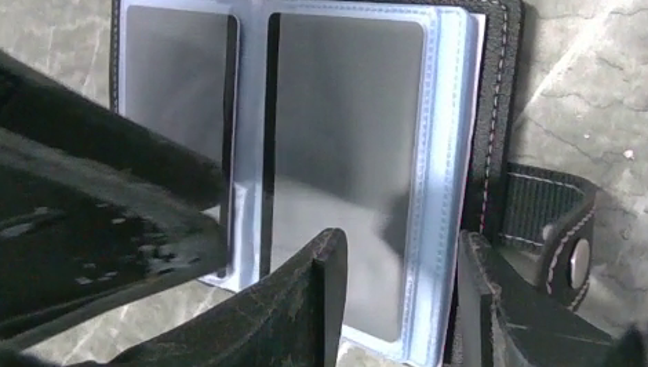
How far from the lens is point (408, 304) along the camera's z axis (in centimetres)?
15.8

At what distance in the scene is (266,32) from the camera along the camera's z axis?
0.18 metres

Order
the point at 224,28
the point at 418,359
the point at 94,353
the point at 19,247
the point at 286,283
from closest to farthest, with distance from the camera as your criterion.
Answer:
the point at 286,283 < the point at 19,247 < the point at 418,359 < the point at 224,28 < the point at 94,353

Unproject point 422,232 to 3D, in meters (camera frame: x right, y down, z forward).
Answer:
(0.026, 0.013, 0.152)

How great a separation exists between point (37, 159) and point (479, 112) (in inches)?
3.73

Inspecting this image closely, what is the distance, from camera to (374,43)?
15.3 cm

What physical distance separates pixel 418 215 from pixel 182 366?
0.09 meters

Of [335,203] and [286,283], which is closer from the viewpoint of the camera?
[286,283]

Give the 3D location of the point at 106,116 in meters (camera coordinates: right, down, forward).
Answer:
(-0.058, -0.018, 0.173)

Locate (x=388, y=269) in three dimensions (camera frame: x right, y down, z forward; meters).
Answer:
(0.018, 0.023, 0.161)

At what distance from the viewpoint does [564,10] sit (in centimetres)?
13.1

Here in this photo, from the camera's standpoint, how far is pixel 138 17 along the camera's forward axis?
8.40 inches

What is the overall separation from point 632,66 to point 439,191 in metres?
0.05

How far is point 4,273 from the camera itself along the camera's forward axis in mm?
137

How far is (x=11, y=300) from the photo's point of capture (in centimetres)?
13.9

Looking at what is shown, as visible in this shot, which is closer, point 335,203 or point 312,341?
point 312,341

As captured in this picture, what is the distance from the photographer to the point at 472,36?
0.14 m

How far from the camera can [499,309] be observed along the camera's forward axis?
3.55 inches

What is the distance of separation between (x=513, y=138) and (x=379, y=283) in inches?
2.10

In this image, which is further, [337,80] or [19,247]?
[337,80]

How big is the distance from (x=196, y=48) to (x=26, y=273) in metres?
0.09

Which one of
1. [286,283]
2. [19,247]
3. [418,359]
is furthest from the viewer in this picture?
[418,359]

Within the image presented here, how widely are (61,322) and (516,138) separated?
0.11 metres
